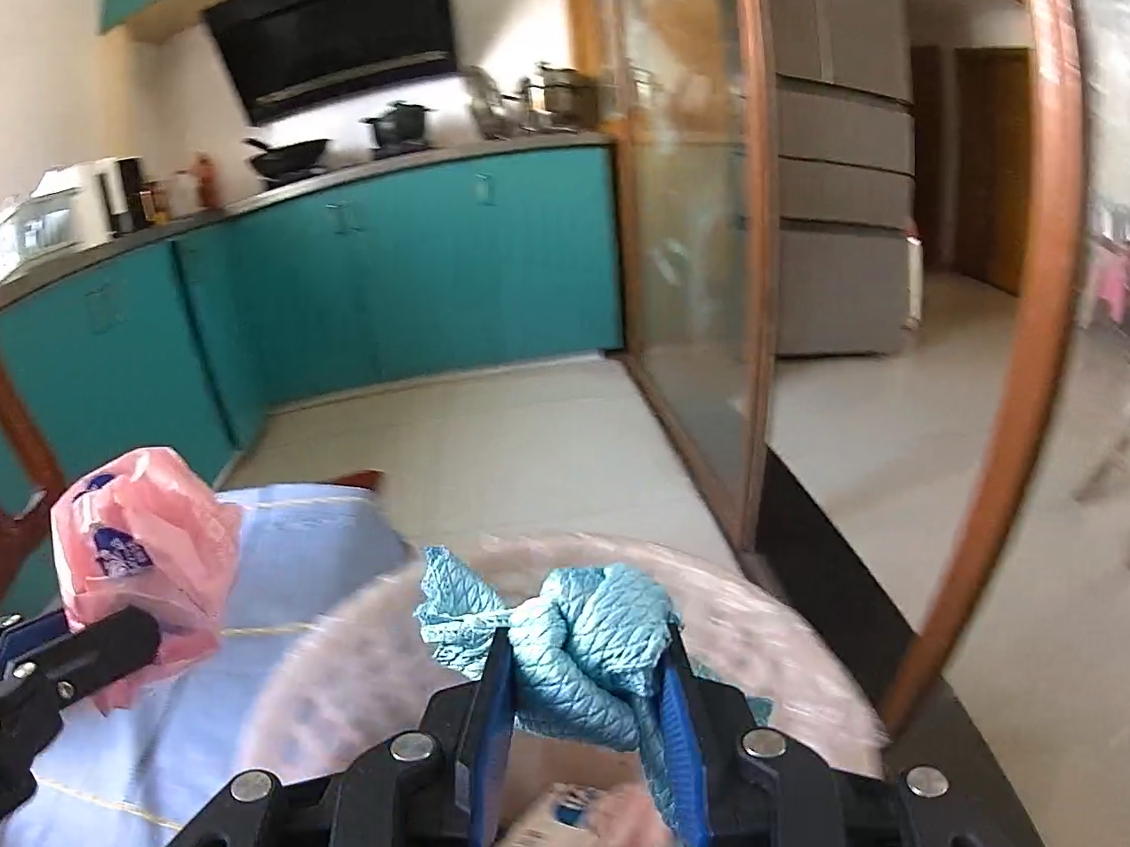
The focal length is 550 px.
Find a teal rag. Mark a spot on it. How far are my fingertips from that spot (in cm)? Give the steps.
Where the fingertips would meet: pixel (595, 655), depth ≈ 12.9 cm
Teal rag: pixel (595, 632), depth ≈ 10.7 cm
Forward = object depth - fingertip depth = 10.7 - 12.9 = -2.2 cm
Right of the fingertips ≈ 0.0 cm
Down from the fingertips ≈ -1.1 cm
Straight-line distance = √(forward² + right² + down²) = √((-2.2)² + 0.0² + (-1.1)²) = 2.5 cm
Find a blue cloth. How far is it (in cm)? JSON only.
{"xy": [164, 748], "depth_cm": 24.5}
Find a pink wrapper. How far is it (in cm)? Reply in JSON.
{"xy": [145, 535], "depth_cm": 11.7}
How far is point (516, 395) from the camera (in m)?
1.713
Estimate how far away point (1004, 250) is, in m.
2.941
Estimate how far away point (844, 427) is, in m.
1.456
